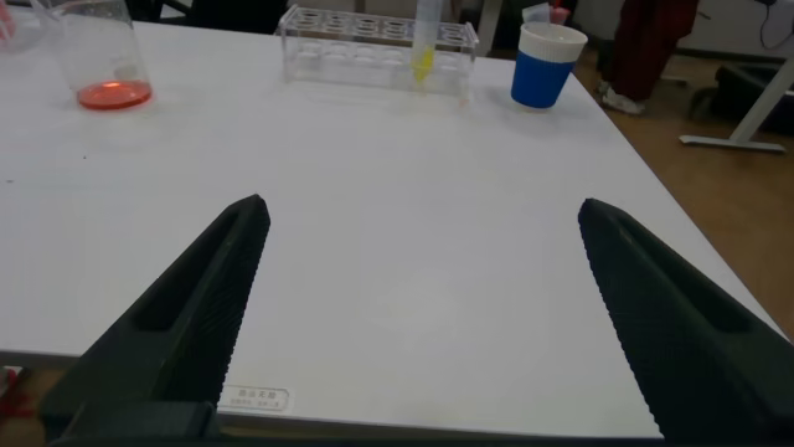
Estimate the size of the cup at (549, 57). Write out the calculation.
Actual size ≈ 10.1 cm
Opposite edges: (542, 108), (555, 25)
Apparent size = sqrt((555 - 542)^2 + (108 - 25)^2) = 84 px
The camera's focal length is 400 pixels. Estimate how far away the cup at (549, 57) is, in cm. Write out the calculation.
Distance = focal length * actual size / apparent size = 400 * 10.1 / 84 = 48.1 cm
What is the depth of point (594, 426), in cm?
22.5
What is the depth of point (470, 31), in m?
0.510
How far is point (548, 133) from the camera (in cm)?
47.5
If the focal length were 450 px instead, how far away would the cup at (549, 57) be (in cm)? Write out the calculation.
Distance = focal length * actual size / apparent size = 450 * 10.1 / 84 = 54.1 cm
